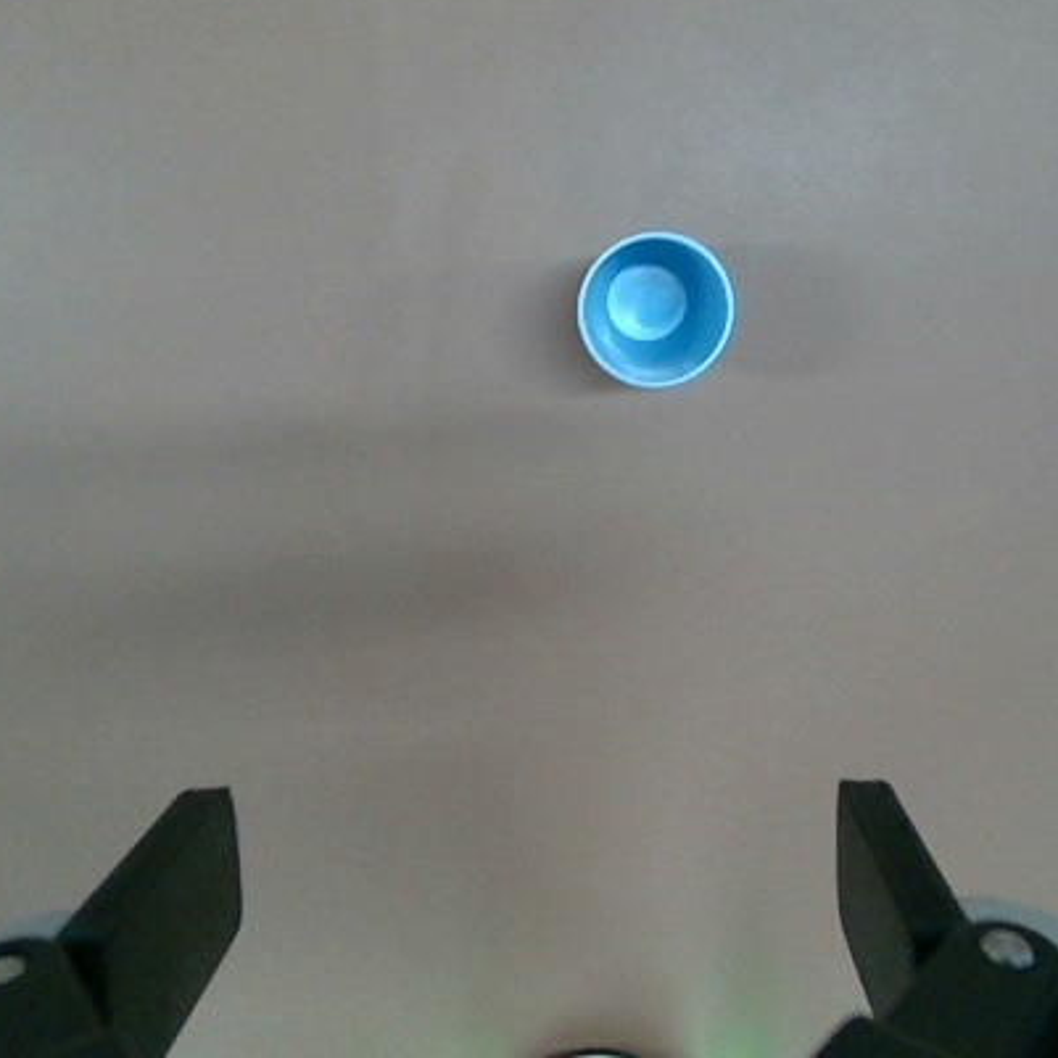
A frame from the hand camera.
How wide is the light-blue cup near <655, 307> from the gripper's point of view? Tell me briefly. Answer: roughly 8.3 cm
Checking: how far is the light-blue cup near <655, 307> from my camera right now? Tell me briefly. Answer: Around 57.5 cm.
